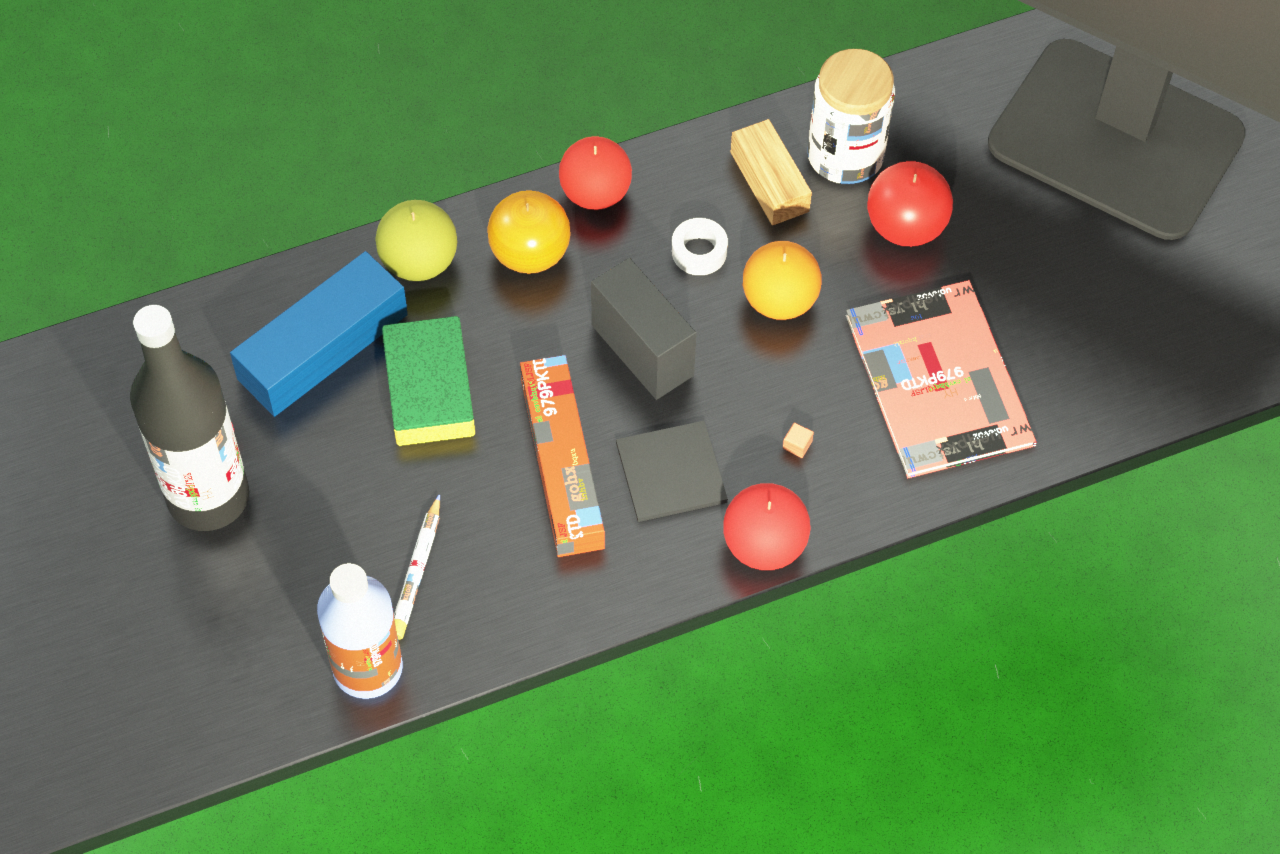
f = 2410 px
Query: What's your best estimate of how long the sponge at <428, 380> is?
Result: About 0.12 m.
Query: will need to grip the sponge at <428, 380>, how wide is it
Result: About 0.07 m.
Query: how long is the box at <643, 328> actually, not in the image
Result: About 0.13 m.
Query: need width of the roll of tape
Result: About 0.05 m.
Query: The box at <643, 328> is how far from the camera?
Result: About 2.20 m.
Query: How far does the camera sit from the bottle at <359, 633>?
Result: About 1.99 m.
